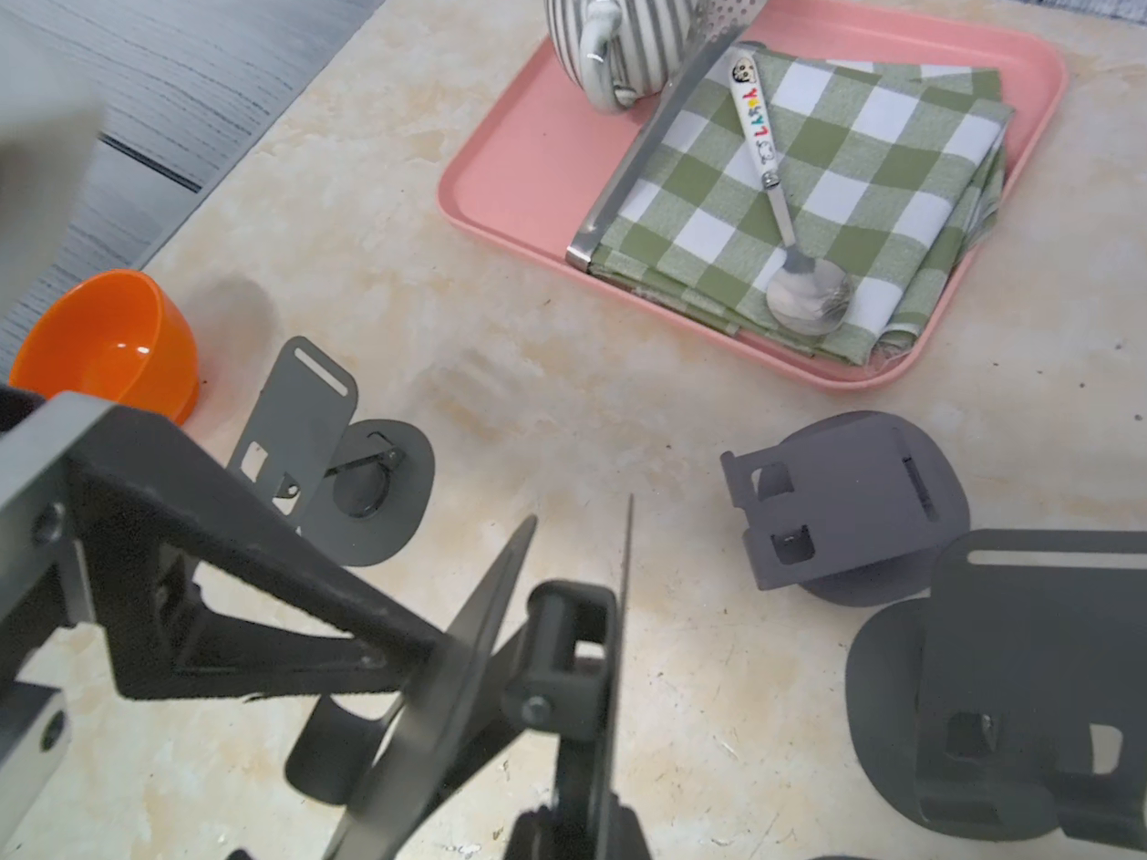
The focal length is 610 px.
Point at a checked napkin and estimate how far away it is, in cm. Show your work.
Pixel: (887, 132)
Endpoints: (659, 147), (982, 233)
Span in the image = √((982 − 659)² + (233 − 147)²) = 334 px
Actual span ≈ 16.8 cm
Depth = focal length × actual span ÷ span in the image = 610 × 16.8 ÷ 334 = 30.7 cm
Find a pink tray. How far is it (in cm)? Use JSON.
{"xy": [529, 174], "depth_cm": 39.4}
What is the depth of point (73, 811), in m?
0.318
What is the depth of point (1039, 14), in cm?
34.1
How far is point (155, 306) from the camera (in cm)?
37.4
